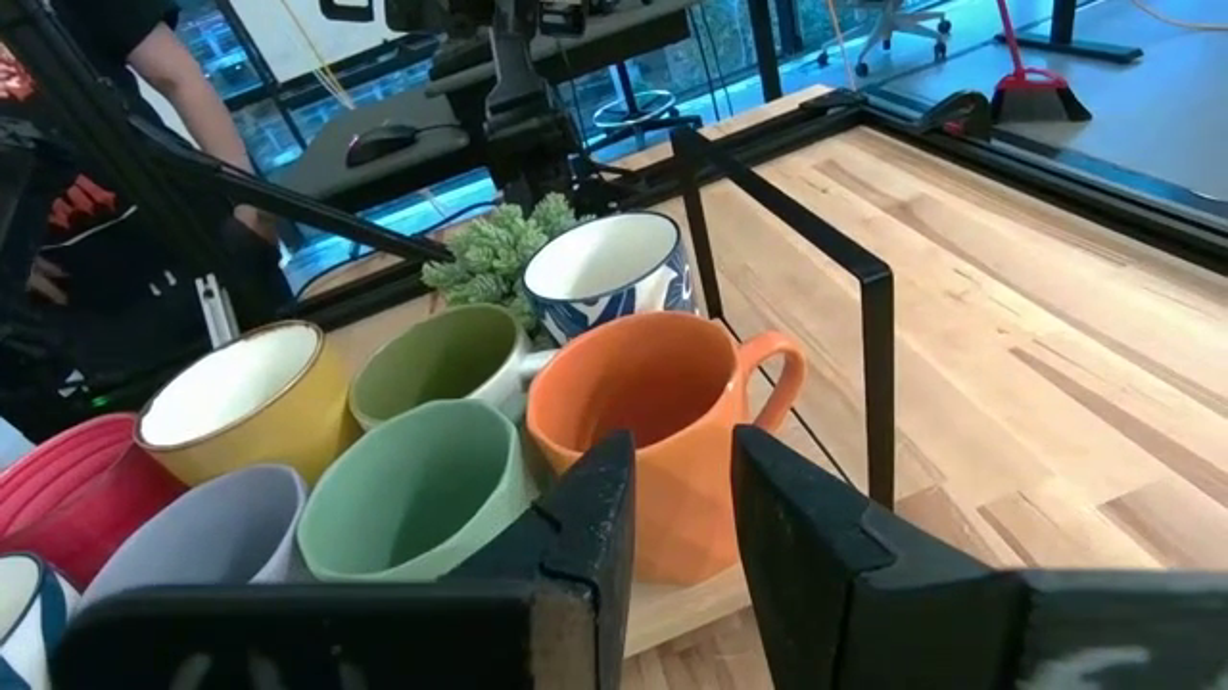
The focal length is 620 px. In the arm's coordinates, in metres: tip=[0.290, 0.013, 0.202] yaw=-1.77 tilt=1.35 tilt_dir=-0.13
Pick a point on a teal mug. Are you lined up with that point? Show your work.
Teal mug: pixel (428, 487)
Going straight down, the gripper lands: below the picture
Gap right in the picture ≈ -0.136 m
Gap up in the picture ≈ 0.118 m
Picture right, in the arm's axes = (cos(yaw), sin(yaw)) = (cos(-1.77), sin(-1.77)) = (-0.198, -0.980)
Picture up, in the arm's axes = (-sin(yaw), cos(yaw)) = (0.980, -0.198)
Move = gap right × picture right + gap up × picture up = -0.136 × (-0.198, -0.980) + 0.118 × (0.980, -0.198) = (0.143, 0.110) m
Goal = tip + move = (0.290, 0.013) + (0.143, 0.110) = (0.433, 0.123) m
Length of the move = √(0.143² + 0.110²) = 0.180 m
Lined up (within 0.02 m)? 0.180 ≥ 0.02, so no
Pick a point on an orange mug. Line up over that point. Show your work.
Orange mug: pixel (649, 376)
Going straight down, the gripper lands: below the picture
Gap right in the picture ≈ -0.028 m
Gap up in the picture ≈ 0.150 m
Picture right, in the arm's axes = (cos(yaw), sin(yaw)) = (cos(-1.77), sin(-1.77)) = (-0.198, -0.980)
Picture up, in the arm's axes = (-sin(yaw), cos(yaw)) = (0.980, -0.198)
Move = gap right × picture right + gap up × picture up = -0.028 × (-0.198, -0.980) + 0.150 × (0.980, -0.198) = (0.153, -0.002) m
Goal = tip + move = (0.290, 0.013) + (0.153, -0.002) = (0.443, 0.011) m
Length of the move = √(0.153² + (-0.002)²) = 0.153 m
Lined up to begin with (within 0.02 m)? 0.153 ≥ 0.02, so no
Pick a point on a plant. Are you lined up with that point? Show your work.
Plant: pixel (501, 240)
Going straight down, the gripper lands: below the picture
Gap right in the picture ≈ -0.119 m
Gap up in the picture ≈ 0.306 m
Picture right, in the arm's axes = (cos(yaw), sin(yaw)) = (cos(-1.77), sin(-1.77)) = (-0.198, -0.980)
Picture up, in the arm's axes = (-sin(yaw), cos(yaw)) = (0.980, -0.198)
Move = gap right × picture right + gap up × picture up = -0.119 × (-0.198, -0.980) + 0.306 × (0.980, -0.198) = (0.323, 0.056) m
Goal = tip + move = (0.290, 0.013) + (0.323, 0.056) = (0.613, 0.069) m
Length of the move = √(0.323² + 0.056²) = 0.328 m
Lined up (within 0.02 m)? 0.328 ≥ 0.02, so no
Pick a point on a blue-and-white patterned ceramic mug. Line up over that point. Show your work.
Blue-and-white patterned ceramic mug: pixel (607, 271)
Going straight down, the gripper lands: below the picture
Gap right in the picture ≈ -0.043 m
Gap up in the picture ≈ 0.218 m
Picture right, in the arm's axes = (cos(yaw), sin(yaw)) = (cos(-1.77), sin(-1.77)) = (-0.198, -0.980)
Picture up, in the arm's axes = (-sin(yaw), cos(yaw)) = (0.980, -0.198)
Move = gap right × picture right + gap up × picture up = -0.043 × (-0.198, -0.980) + 0.218 × (0.980, -0.198) = (0.222, -0.001) m
Goal = tip + move = (0.290, 0.013) + (0.222, -0.001) = (0.512, 0.012) m
Length of the move = √(0.222² + (-0.001)²) = 0.222 m
Lined up to begin with (within 0.02 m)? 0.222 ≥ 0.02, so no
